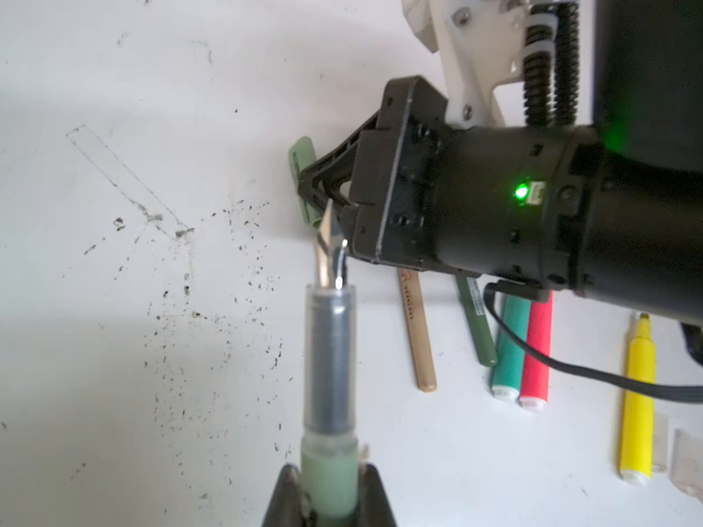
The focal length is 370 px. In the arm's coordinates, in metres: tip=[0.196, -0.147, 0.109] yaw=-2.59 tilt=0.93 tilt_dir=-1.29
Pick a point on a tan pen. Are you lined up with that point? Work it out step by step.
Tan pen: at (425, 346)
Spot straight below the gripper: (258, 468)
Gap right in the image ≈ 0.094 m
Gap up in the image ≈ 0.061 m
Image right, in the arm's axes = (cos(yaw), sin(yaw)) = (cos(-2.59), sin(-2.59)) = (-0.852, -0.524)
Image up, in the arm's axes = (-sin(yaw), cos(yaw)) = (0.524, -0.852)
Move = gap right × image right + gap up × image up = 0.094 × (-0.852, -0.524) + 0.061 × (0.524, -0.852) = (-0.048, -0.101) m
New position = tip + move = (0.196, -0.147) + (-0.048, -0.101) = (0.148, -0.248) m
Length of the move = √((-0.048)² + (-0.101)²) = 0.112 m
Lined up (within 0.02 m)? 0.112 ≥ 0.02, so no
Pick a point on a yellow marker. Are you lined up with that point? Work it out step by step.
Yellow marker: at (636, 441)
Spot straight below the gripper: (258, 468)
Gap right in the image ≈ 0.242 m
Gap up in the image ≈ 0.012 m
Image right, in the arm's axes = (cos(yaw), sin(yaw)) = (cos(-2.59), sin(-2.59)) = (-0.852, -0.524)
Image up, in the arm's axes = (-sin(yaw), cos(yaw)) = (0.524, -0.852)
Move = gap right × image right + gap up × image up = 0.242 × (-0.852, -0.524) + 0.012 × (0.524, -0.852) = (-0.200, -0.137) m
New position = tip + move = (0.196, -0.147) + (-0.200, -0.137) = (-0.004, -0.284) m
Length of the move = √((-0.200)² + (-0.137)²) = 0.242 m
Lined up (within 0.02 m)? 0.242 ≥ 0.02, so no
